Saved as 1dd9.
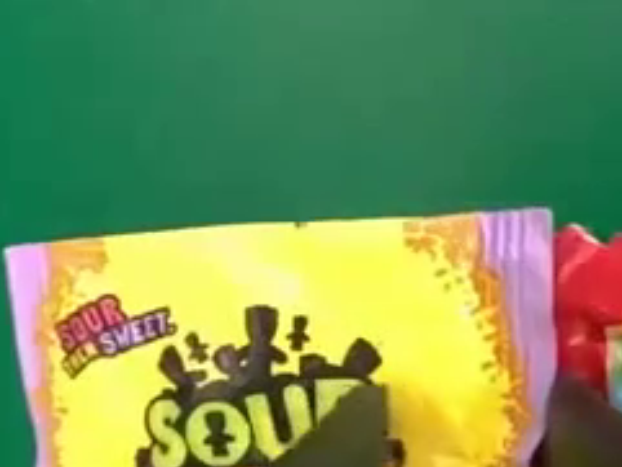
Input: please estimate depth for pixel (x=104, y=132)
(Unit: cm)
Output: 12.2 centimetres
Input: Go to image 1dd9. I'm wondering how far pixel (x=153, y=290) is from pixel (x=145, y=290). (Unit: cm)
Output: 0.1 centimetres
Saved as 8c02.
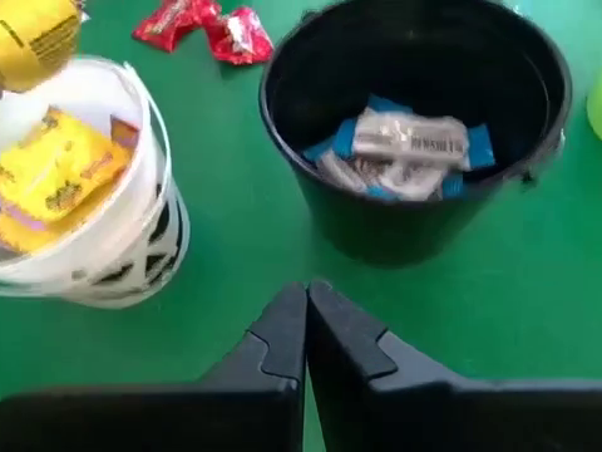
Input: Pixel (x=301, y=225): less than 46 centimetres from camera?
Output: yes
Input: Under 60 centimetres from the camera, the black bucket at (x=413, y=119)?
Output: yes
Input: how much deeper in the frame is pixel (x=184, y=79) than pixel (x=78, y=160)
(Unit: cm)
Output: 15.1 centimetres
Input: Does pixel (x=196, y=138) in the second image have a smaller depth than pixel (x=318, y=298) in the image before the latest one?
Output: no
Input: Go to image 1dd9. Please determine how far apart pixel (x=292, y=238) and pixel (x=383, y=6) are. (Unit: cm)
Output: 3.1 centimetres
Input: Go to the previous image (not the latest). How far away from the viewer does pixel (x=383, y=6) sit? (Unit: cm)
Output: 10.6 centimetres
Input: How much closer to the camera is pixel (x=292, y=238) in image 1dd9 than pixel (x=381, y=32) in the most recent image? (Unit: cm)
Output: 15.2 centimetres
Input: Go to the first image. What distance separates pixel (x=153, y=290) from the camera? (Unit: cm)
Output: 11.1 centimetres
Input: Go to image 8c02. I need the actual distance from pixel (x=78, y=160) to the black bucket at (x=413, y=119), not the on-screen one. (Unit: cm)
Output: 21.1 centimetres
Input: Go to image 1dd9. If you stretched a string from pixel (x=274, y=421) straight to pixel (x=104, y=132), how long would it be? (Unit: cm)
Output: 4.8 centimetres
